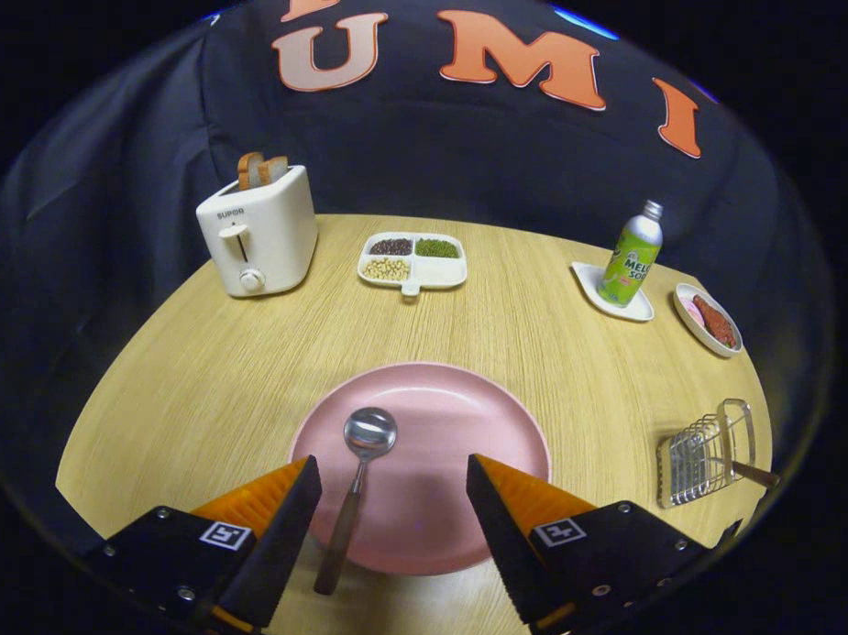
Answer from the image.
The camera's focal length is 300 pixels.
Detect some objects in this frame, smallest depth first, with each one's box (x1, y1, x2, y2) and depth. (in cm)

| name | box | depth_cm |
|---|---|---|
| pink plate | [291, 363, 550, 575] | 19.1 |
| metal spoon | [314, 407, 397, 595] | 23.4 |
| green bottle | [599, 201, 663, 307] | 28.6 |
| bread slice | [257, 156, 288, 185] | 32.1 |
| white toaster | [196, 165, 318, 297] | 32.3 |
| bread slice | [237, 151, 264, 191] | 32.5 |
| white divided dish | [571, 262, 655, 323] | 36.2 |
| white divided dish | [357, 232, 468, 297] | 40.9 |

